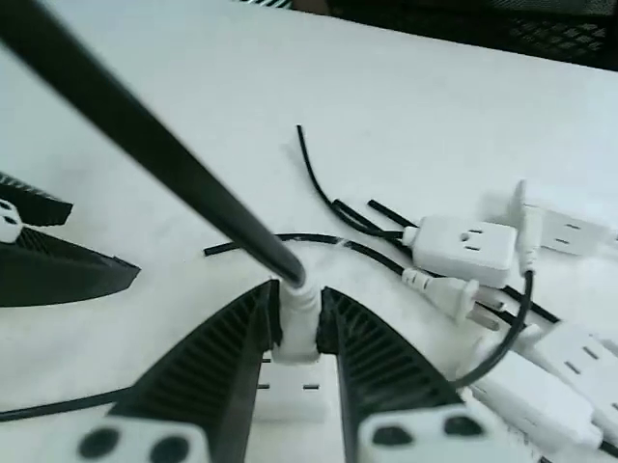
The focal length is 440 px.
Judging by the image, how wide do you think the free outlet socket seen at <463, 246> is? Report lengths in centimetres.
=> 3.3
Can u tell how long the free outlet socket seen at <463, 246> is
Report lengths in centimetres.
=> 5.6
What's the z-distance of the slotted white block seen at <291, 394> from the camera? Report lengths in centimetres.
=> 21.4
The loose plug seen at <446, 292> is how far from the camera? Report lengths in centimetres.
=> 22.5
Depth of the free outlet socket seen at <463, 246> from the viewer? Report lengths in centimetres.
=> 23.1
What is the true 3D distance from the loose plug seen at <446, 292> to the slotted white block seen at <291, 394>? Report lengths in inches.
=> 3.7
